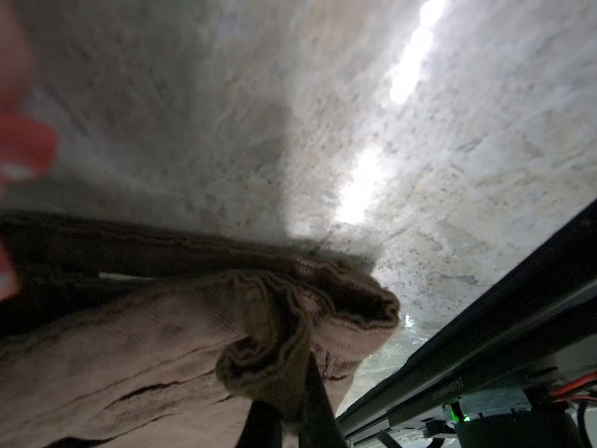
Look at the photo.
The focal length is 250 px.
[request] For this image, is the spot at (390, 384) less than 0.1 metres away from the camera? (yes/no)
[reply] no
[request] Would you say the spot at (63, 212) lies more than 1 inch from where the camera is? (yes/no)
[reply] yes
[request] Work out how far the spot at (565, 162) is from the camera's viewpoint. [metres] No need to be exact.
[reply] Approximately 0.06 metres.
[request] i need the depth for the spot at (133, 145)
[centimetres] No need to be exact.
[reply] Depth: 6 centimetres.
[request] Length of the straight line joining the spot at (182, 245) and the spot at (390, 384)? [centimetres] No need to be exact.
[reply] That's roughly 20 centimetres.
